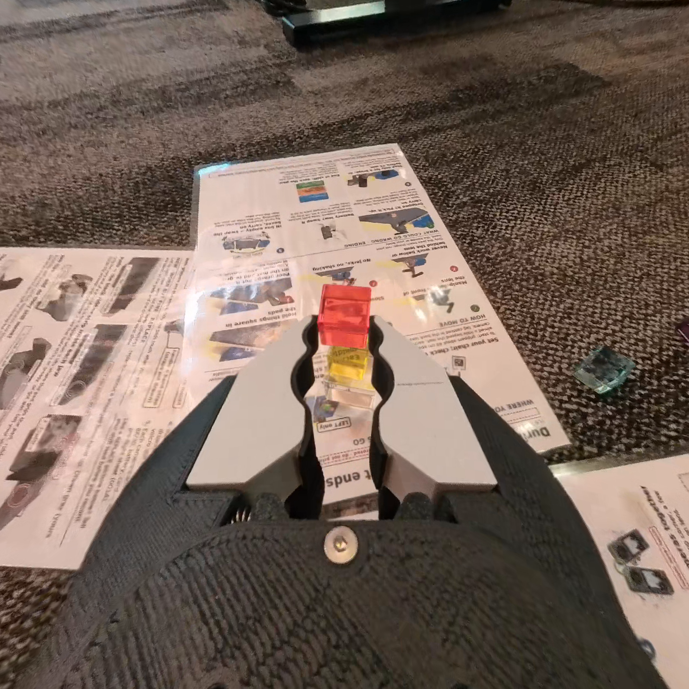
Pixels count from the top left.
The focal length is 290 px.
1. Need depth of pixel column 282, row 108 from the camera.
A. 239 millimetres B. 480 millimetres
B
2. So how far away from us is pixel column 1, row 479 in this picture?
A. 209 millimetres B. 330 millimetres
A
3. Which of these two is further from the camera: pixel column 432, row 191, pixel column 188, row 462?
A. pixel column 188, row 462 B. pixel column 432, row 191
B
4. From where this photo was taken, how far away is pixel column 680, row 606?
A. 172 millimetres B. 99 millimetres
A
